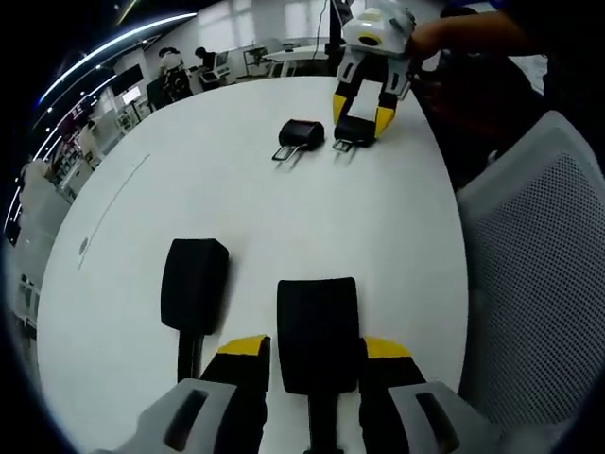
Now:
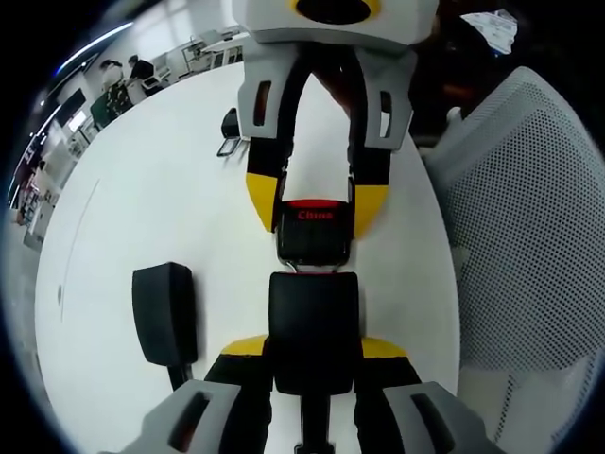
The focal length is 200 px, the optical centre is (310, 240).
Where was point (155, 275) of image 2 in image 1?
[195, 247]
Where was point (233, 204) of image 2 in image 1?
[278, 204]
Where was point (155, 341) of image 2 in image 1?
[176, 307]
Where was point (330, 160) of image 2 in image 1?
[371, 181]
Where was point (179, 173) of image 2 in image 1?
[231, 167]
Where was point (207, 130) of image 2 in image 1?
[262, 135]
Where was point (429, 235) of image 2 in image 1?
[450, 262]
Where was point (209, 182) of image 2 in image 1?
[259, 180]
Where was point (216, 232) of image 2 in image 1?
[259, 224]
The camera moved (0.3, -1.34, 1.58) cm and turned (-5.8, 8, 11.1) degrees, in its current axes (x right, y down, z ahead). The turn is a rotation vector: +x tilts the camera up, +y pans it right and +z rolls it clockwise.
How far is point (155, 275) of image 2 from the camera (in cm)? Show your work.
In image 1: (195, 247)
Lens distortion: too large to triangulate
Depth by eye ≈ 10.6 cm
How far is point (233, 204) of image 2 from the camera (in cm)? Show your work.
In image 1: (278, 204)
Lens distortion: too large to triangulate
Depth by eye ≈ 16.2 cm
